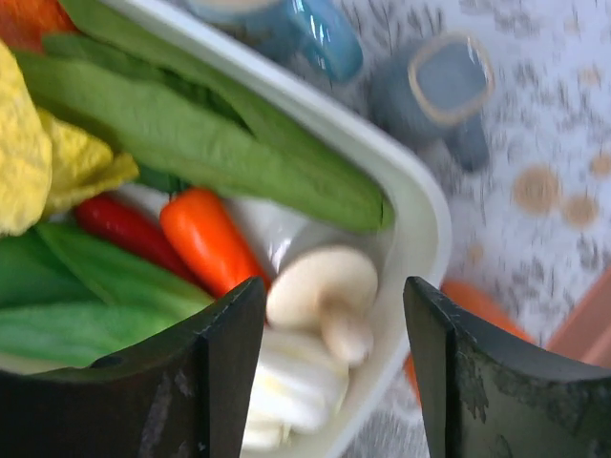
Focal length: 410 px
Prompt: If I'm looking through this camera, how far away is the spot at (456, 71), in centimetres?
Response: 21.1cm

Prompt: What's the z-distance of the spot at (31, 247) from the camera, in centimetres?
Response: 26.5cm

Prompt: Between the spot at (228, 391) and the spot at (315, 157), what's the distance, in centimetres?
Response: 18.6cm

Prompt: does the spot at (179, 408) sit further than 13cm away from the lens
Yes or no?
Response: No

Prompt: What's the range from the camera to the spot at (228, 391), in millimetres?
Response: 103mm

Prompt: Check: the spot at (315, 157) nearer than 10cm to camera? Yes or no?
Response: No

